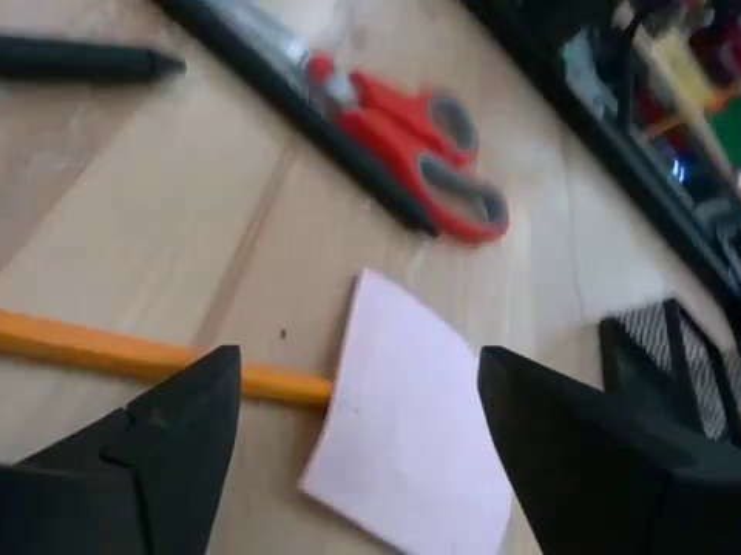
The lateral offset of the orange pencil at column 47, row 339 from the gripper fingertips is 5.7 centimetres left.
